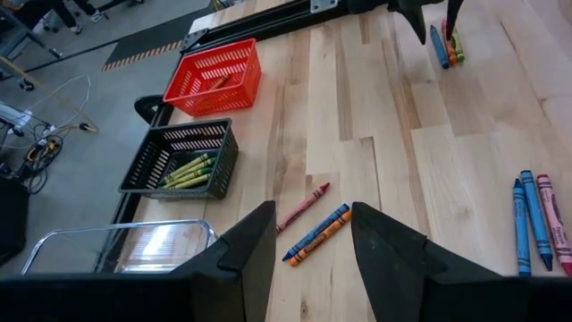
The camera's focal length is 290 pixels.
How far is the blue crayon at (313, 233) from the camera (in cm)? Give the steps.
True size ≈ 9.3 cm
Opposite edges: (282, 260), (347, 205)
Apparent size = √((347 - 282)² + (260 - 205)²) = 85 px
Depth = focal length · true size / apparent size = 290 · 9.3 / 85 = 31.7 cm
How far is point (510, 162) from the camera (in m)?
0.288
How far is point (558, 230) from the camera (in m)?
0.243
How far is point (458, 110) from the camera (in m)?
0.340
